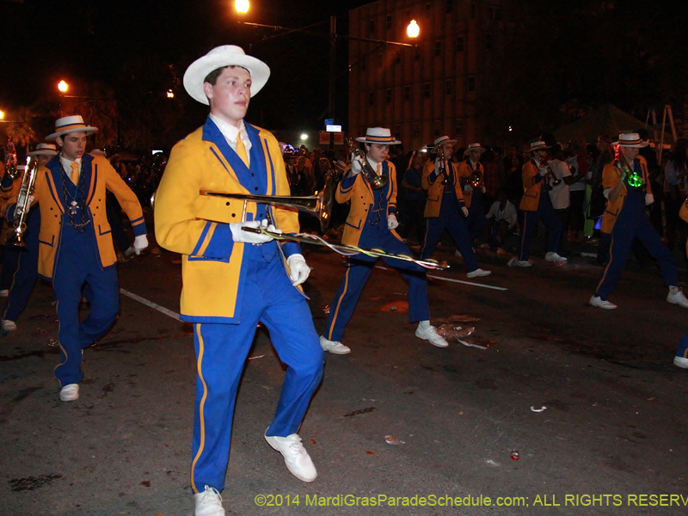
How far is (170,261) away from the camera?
1303cm

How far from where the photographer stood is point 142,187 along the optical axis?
2869 cm

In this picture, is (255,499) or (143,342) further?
(143,342)

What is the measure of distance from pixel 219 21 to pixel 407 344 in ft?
123

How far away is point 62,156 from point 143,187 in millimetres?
23928

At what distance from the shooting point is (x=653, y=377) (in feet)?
19.2

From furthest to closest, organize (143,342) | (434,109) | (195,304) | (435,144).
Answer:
(434,109) → (435,144) → (143,342) → (195,304)

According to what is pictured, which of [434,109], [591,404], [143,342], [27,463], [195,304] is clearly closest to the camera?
[195,304]

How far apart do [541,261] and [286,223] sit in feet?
32.8

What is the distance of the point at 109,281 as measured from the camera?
5310mm

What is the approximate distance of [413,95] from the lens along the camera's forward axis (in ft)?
179

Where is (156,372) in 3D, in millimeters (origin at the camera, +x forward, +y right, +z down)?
(5946, -1645, 1005)

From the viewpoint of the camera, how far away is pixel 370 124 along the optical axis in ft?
195

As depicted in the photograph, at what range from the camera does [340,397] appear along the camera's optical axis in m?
5.33

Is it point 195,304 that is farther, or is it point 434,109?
point 434,109

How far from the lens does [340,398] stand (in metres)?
5.31

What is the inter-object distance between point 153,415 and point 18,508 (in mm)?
1388

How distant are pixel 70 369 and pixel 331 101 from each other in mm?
17289

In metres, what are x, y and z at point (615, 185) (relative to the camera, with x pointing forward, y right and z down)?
(8.33, 3.29, -0.88)

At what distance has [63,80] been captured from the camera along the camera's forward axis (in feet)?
115

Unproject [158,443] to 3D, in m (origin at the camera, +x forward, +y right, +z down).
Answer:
(4.43, -1.21, 1.21)

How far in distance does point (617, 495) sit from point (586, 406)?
1418 mm
